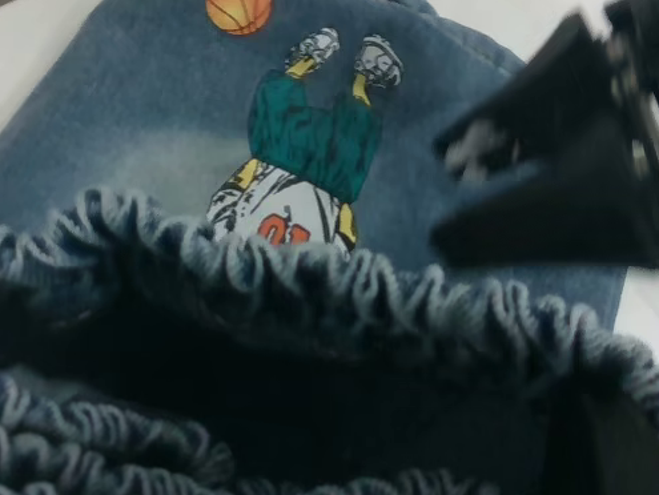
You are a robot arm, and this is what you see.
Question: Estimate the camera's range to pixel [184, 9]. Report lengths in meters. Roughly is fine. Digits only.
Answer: 0.38

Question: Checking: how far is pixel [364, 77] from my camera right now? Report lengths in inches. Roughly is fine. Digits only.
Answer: 16

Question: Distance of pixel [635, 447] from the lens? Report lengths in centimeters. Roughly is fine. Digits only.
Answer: 10

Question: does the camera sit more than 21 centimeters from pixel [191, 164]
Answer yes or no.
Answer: yes

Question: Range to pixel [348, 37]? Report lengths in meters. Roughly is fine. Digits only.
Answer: 0.40

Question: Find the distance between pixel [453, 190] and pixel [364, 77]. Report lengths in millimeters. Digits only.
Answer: 71

